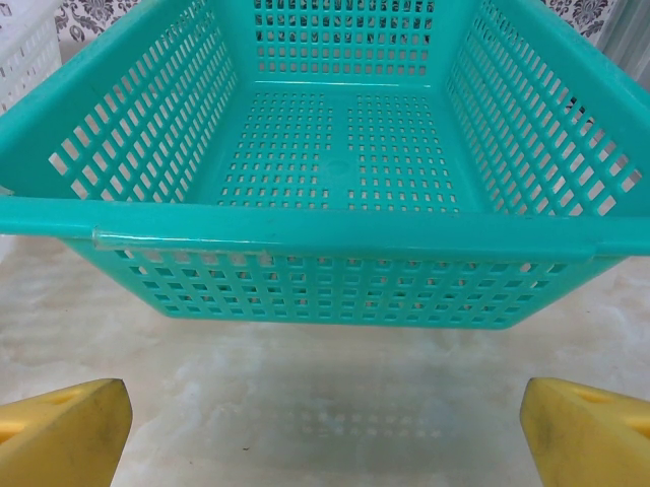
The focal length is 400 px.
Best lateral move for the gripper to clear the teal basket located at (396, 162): left.
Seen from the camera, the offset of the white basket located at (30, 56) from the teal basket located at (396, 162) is 0.273 meters to the left, 0.076 meters up and 0.018 meters back.
